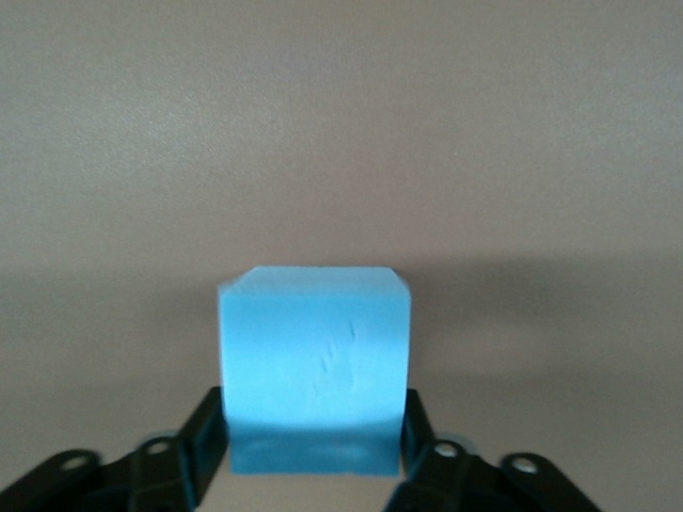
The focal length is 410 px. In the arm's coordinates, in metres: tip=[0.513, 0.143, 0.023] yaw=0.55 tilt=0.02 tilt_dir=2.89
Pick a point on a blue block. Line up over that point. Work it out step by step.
Blue block: at (314, 336)
Where the gripper would land: (317, 407)
Error right in the picture ≈ 0.003 m
Error up in the picture ≈ 0.039 m
Picture right, in the arm's axes = (cos(yaw), sin(yaw)) = (cos(0.55), sin(0.55)) = (0.853, 0.523)
Picture up, in the arm's axes = (-sin(yaw), cos(yaw)) = (-0.523, 0.853)
Move = error right · picture right + error up · picture up = 0.003 · (0.853, 0.523) + 0.039 · (-0.523, 0.853) = (-0.018, 0.035) m
New position = tip + move = (0.513, 0.143) + (-0.018, 0.035) = (0.495, 0.178) m
Length of the move = √((-0.018)² + 0.035²) = 0.039 m
Lined up before the move (within 0.02 m)? 0.039 ≥ 0.02, so no
